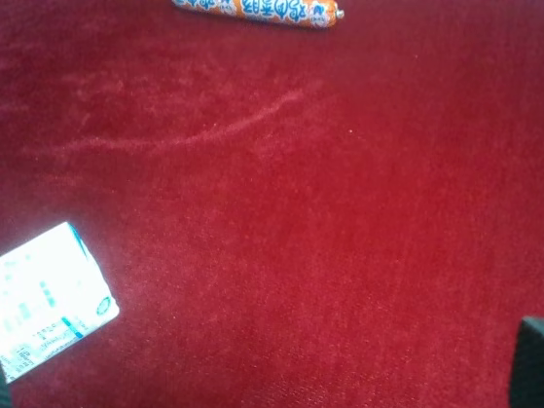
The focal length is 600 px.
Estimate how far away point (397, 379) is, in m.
0.365
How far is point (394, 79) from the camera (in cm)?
51.9
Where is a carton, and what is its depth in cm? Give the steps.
Position in the image: (42, 301)
Endpoints: (10, 251), (67, 348)
Span in the image = √((67 − 10)² + (348 − 251)²) = 113 px
True span ≈ 7.3 cm
Distance = focal length × true span / span in the image = 600 × 7.3 / 113 = 38.8 cm
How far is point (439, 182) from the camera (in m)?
0.449
